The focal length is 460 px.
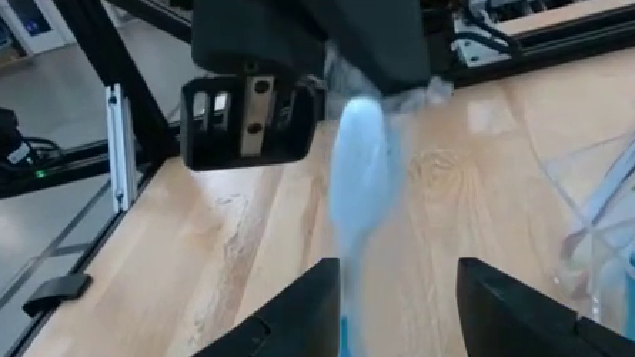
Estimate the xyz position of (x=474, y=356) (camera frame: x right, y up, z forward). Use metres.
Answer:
(0.032, -0.036, 0.090)

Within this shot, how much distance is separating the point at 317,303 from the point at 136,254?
0.40 m

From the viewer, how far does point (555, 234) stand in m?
0.29

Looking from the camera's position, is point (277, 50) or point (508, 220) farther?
point (508, 220)

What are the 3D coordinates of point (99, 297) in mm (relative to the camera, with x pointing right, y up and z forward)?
(-185, -102, 402)

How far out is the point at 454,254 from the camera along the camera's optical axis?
0.30 m

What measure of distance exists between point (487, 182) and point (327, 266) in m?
0.29

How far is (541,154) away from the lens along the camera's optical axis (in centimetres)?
36.2

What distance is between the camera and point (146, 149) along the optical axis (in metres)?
0.60

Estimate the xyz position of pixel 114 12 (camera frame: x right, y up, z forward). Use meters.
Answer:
(-0.225, 0.185, 0.538)

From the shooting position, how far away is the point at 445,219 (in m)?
0.34

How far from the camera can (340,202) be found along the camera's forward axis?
0.10m

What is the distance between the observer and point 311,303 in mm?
78

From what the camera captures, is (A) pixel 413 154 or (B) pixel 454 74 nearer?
(A) pixel 413 154

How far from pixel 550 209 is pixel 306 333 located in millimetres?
292

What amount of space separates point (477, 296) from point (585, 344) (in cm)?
2.8

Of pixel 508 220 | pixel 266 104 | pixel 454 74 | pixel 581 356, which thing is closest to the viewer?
pixel 581 356

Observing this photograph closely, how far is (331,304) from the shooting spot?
84 millimetres

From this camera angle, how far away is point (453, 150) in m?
0.41

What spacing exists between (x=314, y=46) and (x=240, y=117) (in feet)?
0.23

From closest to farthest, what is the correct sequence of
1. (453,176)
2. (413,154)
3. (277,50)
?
(277,50)
(453,176)
(413,154)

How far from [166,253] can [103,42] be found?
26.9 cm
